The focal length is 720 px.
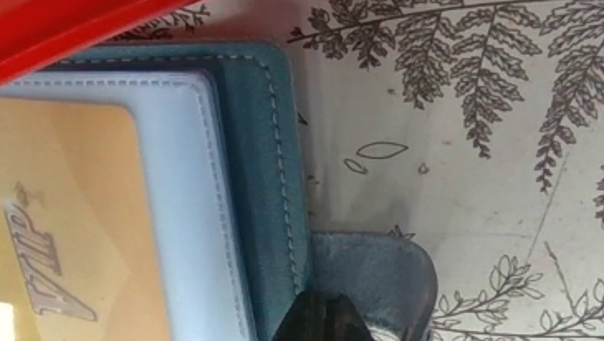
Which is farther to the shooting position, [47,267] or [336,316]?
[47,267]

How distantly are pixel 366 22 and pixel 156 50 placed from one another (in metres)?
0.038

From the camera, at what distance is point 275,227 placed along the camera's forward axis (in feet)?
0.450

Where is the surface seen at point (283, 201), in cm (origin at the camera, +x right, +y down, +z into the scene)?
(-0.3, 0.6, 13.6)

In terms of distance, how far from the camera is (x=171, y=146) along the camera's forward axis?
128mm

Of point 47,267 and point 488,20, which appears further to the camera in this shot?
point 47,267

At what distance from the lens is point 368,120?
0.132 meters

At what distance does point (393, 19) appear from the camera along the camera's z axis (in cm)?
12.2

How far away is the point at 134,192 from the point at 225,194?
19 millimetres

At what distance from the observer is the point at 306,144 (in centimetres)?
13.7

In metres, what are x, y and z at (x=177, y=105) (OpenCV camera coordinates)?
(-0.021, -0.011, 0.125)

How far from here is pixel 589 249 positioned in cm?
13.3

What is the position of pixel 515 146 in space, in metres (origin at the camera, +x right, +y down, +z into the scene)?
(0.038, -0.004, 0.127)

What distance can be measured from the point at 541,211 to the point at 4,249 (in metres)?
0.109

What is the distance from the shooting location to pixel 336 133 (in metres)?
0.134

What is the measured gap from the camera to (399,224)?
140mm

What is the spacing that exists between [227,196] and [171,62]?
0.084 ft

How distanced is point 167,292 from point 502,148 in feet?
0.232

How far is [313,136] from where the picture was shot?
136 mm

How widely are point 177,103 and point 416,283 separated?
5.9cm

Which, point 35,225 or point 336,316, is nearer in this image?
point 336,316
